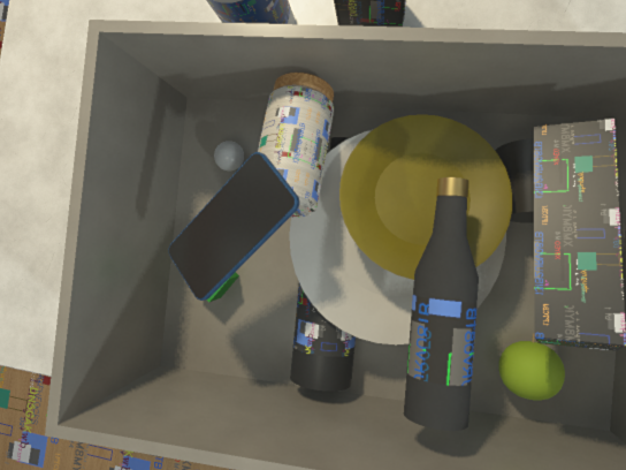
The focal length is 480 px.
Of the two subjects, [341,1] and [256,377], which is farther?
[256,377]

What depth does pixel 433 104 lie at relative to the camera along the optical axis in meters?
0.595

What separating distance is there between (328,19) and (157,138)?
0.925ft

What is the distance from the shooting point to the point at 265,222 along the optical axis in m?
0.451

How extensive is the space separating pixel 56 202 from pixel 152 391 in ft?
1.063

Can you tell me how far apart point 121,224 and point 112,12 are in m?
0.361

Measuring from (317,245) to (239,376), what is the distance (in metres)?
0.231

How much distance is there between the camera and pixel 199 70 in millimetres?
543

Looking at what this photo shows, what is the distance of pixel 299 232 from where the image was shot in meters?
0.540

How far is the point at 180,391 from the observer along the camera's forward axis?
576mm

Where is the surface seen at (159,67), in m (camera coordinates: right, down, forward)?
(-0.177, -0.193, 0.543)

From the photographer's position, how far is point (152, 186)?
0.591 m

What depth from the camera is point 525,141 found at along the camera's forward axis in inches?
21.10

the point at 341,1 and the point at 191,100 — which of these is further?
the point at 191,100

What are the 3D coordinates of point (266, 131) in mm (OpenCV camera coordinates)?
(-48, -106, 487)

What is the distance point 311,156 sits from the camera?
476 millimetres

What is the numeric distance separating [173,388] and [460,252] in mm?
374

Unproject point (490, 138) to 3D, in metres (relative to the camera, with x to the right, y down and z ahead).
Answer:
(0.226, -0.123, 0.612)

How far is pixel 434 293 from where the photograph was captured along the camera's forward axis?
0.447 meters

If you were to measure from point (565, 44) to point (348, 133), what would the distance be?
29.1cm
